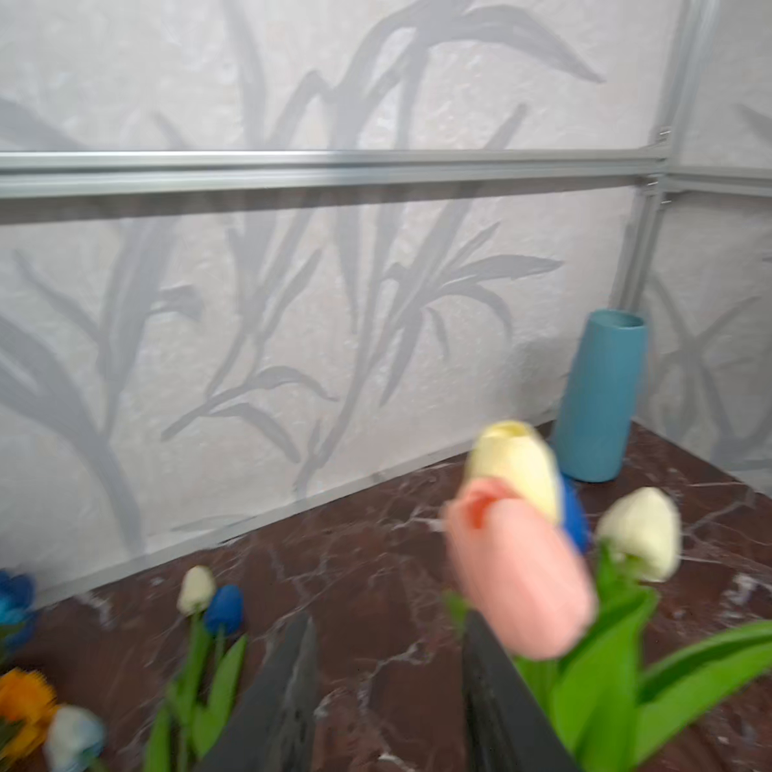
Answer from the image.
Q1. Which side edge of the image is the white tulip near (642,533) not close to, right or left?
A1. left

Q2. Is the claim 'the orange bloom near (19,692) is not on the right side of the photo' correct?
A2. yes

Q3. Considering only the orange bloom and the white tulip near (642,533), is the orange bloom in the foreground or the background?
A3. the background

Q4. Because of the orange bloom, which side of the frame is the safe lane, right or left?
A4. right

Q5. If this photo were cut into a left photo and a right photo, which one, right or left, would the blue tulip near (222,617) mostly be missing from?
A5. right

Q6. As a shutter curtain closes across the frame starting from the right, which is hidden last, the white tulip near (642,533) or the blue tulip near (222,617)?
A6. the blue tulip

